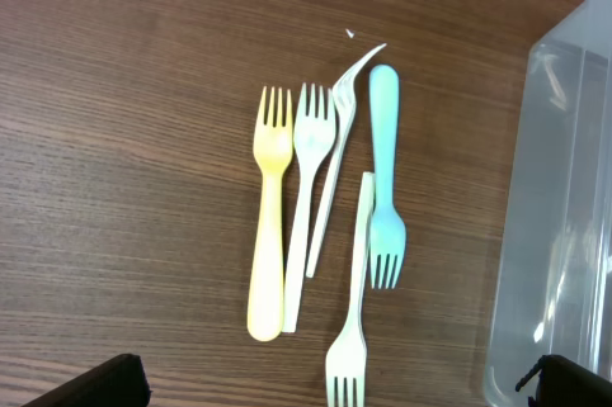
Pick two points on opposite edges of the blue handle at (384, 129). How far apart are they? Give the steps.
True size ≈ 10.1 cm
Opposite edges: (384, 65), (384, 204)
Size in pixels = 204 - 65 = 139 px
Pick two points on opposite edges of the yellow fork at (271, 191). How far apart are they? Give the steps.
True size ≈ 16.0 cm
Opposite edges: (266, 340), (275, 96)
Size in pixels = sqrt((275 - 266)^2 + (340 - 96)^2) = 244 px
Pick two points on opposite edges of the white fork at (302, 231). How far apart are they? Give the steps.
True size ≈ 16.6 cm
Opposite edges: (292, 331), (319, 86)
Size in pixels = sqrt((319 - 292)^2 + (331 - 86)^2) = 246 px
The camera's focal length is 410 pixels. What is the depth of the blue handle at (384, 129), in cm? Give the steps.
Distance = focal length * true size / size in pixels = 410 * 10.1 / 139 = 29.8 cm
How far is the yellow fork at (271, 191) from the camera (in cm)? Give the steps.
Distance = focal length * true size / size in pixels = 410 * 16.0 / 244 = 26.9 cm
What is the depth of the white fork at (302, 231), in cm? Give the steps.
Distance = focal length * true size / size in pixels = 410 * 16.6 / 246 = 27.7 cm
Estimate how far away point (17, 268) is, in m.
0.23
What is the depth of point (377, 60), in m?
0.30
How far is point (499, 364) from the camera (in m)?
0.29
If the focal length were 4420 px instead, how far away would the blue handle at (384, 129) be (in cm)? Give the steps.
Distance = focal length * true size / size in pixels = 4420 * 10.1 / 139 = 321.2 cm
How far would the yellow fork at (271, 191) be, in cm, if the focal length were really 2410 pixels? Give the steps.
Distance = focal length * true size / size in pixels = 2410 * 16.0 / 244 = 158.0 cm
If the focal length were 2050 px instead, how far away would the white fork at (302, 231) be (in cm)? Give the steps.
Distance = focal length * true size / size in pixels = 2050 * 16.6 / 246 = 138.3 cm
